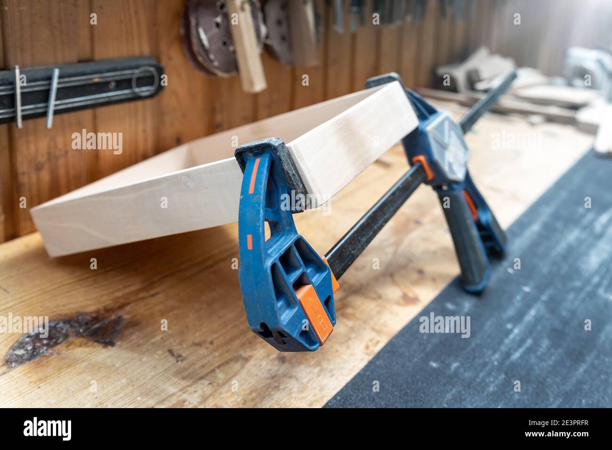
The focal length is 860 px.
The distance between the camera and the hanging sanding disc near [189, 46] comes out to 1.57 meters.
